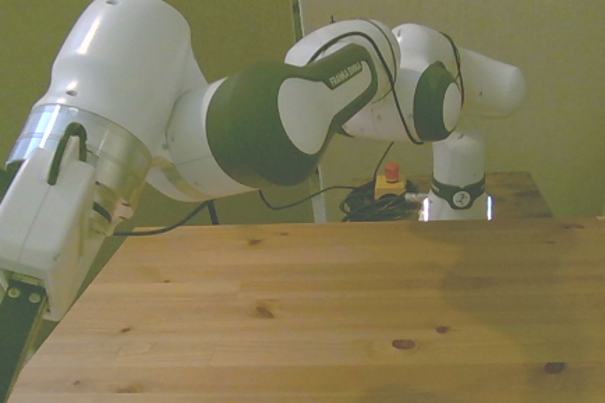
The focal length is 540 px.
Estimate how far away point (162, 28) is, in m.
0.416
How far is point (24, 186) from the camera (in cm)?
29.2
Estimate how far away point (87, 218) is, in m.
0.371
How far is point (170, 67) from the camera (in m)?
0.421
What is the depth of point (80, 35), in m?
0.391
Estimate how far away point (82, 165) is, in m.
0.315
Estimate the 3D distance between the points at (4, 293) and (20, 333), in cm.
2.7
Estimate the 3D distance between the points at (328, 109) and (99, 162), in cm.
18.7
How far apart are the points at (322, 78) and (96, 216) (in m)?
0.215
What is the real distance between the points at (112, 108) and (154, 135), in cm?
4.1
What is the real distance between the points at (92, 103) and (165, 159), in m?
0.076
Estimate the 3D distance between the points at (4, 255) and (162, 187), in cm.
20.4
